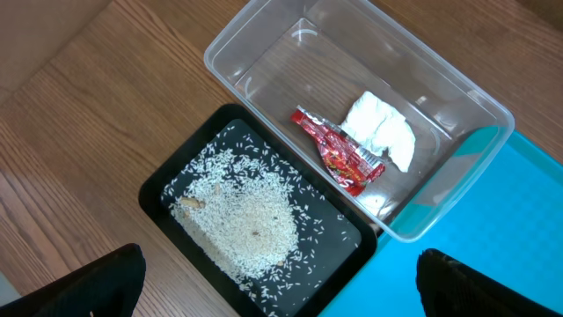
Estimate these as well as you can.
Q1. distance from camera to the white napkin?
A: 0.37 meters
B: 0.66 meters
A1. A

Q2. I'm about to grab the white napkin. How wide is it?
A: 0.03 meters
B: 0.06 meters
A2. B

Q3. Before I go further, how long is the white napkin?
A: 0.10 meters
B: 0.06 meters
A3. A

